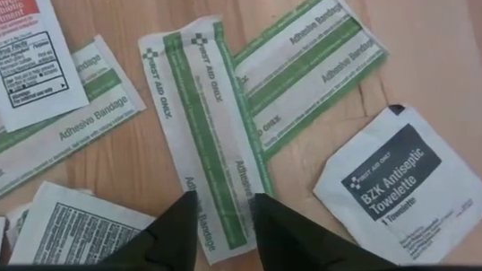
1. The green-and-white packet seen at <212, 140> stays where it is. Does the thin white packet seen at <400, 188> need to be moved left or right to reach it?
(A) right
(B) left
B
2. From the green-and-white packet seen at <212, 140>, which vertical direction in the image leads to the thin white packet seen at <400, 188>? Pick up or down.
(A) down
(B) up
A
